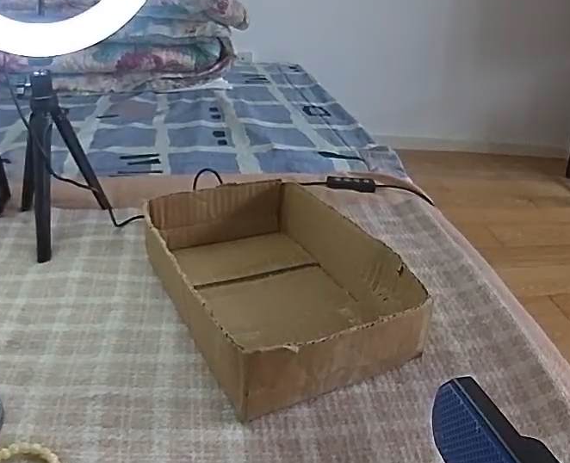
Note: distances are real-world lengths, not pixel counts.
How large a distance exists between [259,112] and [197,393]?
869 millimetres

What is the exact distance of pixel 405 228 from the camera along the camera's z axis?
628mm

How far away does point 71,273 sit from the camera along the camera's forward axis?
49.3 cm

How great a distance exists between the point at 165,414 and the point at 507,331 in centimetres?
30.2

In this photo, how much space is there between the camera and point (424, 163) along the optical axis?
6.110ft

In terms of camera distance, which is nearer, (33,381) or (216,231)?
(33,381)

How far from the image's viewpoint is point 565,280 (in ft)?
3.922

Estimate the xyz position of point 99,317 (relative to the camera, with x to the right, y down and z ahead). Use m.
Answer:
(-0.161, 0.076, 0.439)

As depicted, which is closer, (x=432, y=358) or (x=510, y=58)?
(x=432, y=358)

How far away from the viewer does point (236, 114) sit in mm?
1094

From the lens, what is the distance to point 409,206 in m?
0.678

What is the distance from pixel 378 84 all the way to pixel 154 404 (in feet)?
5.548

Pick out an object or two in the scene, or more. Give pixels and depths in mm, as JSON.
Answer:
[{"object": "empty cardboard box", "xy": [290, 285], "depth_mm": 505}]

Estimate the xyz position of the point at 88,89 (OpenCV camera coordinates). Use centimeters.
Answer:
(-47.9, -35.3, 121.2)

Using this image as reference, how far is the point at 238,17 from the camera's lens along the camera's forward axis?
1.212 meters

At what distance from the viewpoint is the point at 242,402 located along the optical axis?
0.345 metres

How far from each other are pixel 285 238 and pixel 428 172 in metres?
1.320

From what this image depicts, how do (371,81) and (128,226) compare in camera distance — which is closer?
(128,226)
